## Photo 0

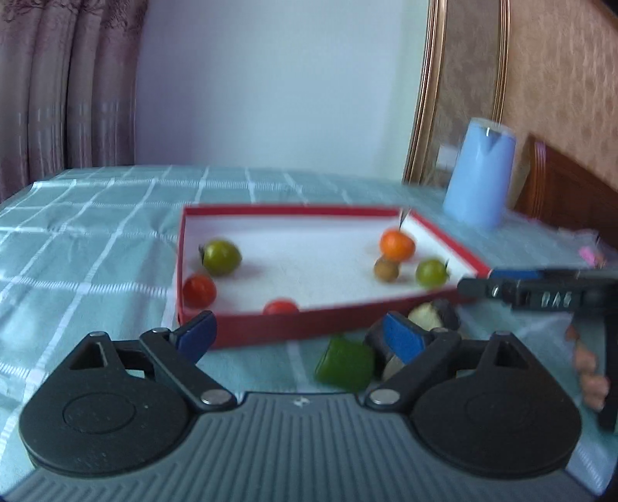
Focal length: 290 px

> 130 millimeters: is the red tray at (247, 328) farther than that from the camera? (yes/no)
Yes.
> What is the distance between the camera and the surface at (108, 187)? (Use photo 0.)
426 millimeters.
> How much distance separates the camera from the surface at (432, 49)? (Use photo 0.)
840 millimeters.
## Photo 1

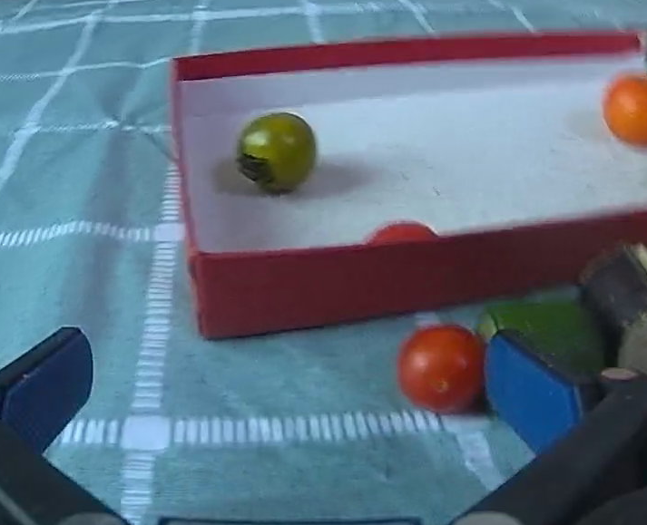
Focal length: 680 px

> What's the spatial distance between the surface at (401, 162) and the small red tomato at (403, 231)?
96 millimeters.
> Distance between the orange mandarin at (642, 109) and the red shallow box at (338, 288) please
210 millimeters.
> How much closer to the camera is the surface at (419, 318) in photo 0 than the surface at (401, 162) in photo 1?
114 millimeters.
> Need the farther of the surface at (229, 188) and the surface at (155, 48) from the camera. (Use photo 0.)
The surface at (155, 48).
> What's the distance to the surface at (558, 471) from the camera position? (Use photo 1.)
75 millimeters.
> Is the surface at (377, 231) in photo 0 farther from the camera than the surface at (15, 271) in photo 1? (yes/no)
Yes.
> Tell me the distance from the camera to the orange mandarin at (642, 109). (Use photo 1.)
316 millimeters.
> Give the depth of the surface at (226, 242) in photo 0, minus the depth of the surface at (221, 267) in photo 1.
52 millimeters.
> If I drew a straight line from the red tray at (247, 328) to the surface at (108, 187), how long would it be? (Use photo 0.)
431 millimeters.
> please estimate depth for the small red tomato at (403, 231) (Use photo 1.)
225 millimeters.
